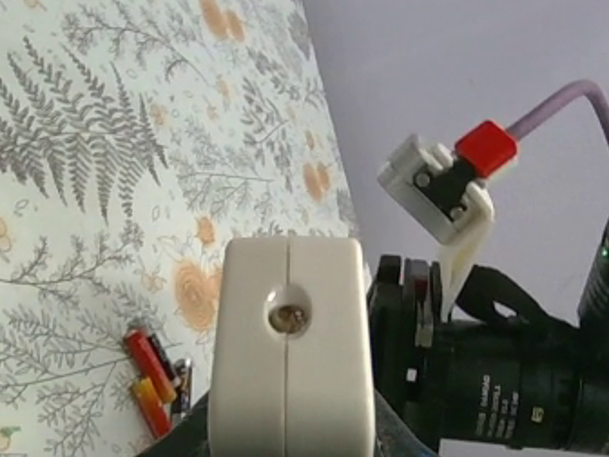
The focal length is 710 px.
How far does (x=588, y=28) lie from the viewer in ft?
2.526

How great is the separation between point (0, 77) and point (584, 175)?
23.71 inches

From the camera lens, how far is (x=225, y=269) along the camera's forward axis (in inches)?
3.72

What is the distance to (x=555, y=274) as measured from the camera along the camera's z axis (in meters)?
0.760

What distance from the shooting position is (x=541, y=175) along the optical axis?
2.542 ft

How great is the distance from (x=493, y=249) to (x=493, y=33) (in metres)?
0.237

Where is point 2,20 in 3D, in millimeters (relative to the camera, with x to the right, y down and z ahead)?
(-149, -101, 362)

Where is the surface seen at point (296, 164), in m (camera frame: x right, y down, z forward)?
(-0.008, -0.059, 0.680)

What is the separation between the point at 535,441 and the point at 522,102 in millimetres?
552

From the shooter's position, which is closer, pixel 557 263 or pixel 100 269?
pixel 100 269

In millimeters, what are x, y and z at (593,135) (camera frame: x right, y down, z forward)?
(303, -96, 758)

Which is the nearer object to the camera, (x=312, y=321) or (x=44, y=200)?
(x=312, y=321)

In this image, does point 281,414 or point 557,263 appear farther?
point 557,263

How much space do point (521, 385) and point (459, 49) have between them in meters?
0.592

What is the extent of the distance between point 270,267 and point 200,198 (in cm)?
40.2

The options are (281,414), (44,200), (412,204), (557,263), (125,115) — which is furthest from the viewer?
(557,263)

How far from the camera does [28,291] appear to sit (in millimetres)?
318

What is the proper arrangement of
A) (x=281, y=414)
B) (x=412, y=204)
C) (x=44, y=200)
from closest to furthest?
1. (x=281, y=414)
2. (x=412, y=204)
3. (x=44, y=200)

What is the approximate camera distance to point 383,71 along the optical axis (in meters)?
0.854

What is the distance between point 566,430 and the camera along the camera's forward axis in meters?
0.299

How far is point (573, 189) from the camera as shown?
761 millimetres

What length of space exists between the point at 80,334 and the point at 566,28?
640mm

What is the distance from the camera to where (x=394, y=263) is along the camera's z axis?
1.091ft
